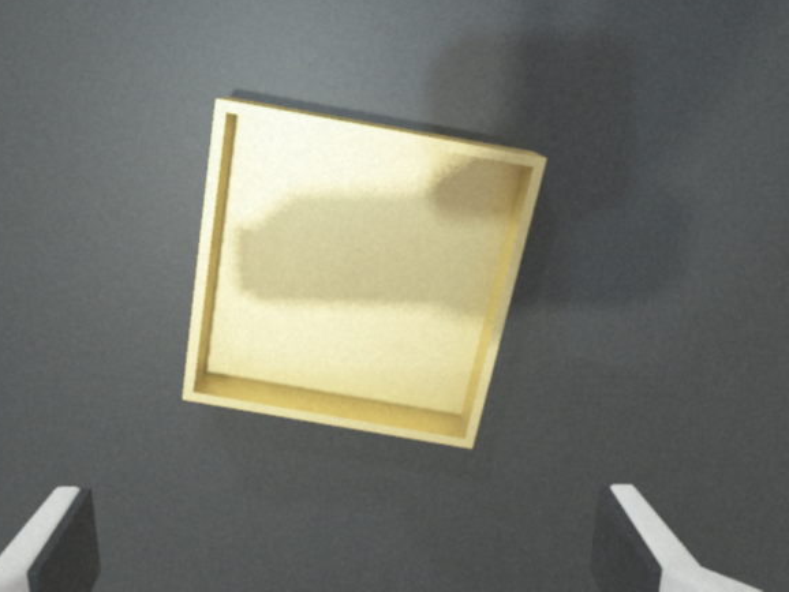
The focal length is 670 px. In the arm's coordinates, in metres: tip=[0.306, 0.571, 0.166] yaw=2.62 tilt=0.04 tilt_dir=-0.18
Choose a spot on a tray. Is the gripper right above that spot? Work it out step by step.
Tray: at (355, 270)
Going straight down, the gripper lands at: (358, 315)
Offset right in the picture ≈ -0.001 m
Offset up in the picture ≈ 0.018 m
Picture right, in the arm's axes = (cos(yaw), sin(yaw)) = (cos(2.62), sin(2.62)) = (-0.867, 0.498)
Picture up, in the arm's axes = (-sin(yaw), cos(yaw)) = (-0.498, -0.867)
Move = offset right × picture right + offset up × picture up = -0.001 × (-0.867, 0.498) + 0.018 × (-0.498, -0.867) = (-0.008, -0.016) m
Target = tip + move = (0.306, 0.571) + (-0.008, -0.016) = (0.298, 0.555) m
Length of the move = √((-0.008)² + (-0.016)²) = 0.018 m
Lined up (within 0.02 m)? 0.018 < 0.02, so yes
